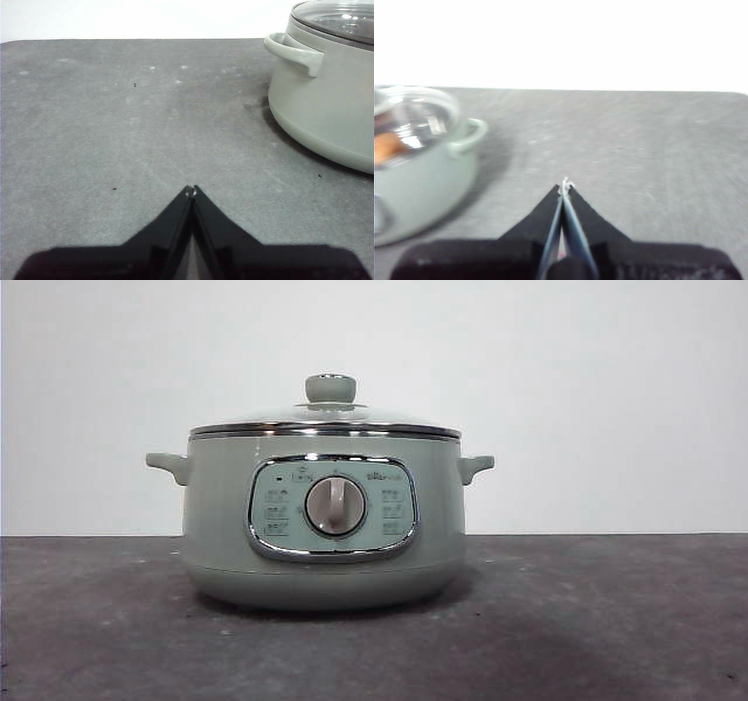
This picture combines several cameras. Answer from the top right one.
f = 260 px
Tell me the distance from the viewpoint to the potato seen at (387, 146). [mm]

395

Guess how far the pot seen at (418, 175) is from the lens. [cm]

32.7

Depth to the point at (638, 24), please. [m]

0.642

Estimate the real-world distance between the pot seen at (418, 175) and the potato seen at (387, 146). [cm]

11.3

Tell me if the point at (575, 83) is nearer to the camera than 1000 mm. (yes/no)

yes

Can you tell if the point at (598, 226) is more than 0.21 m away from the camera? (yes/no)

no

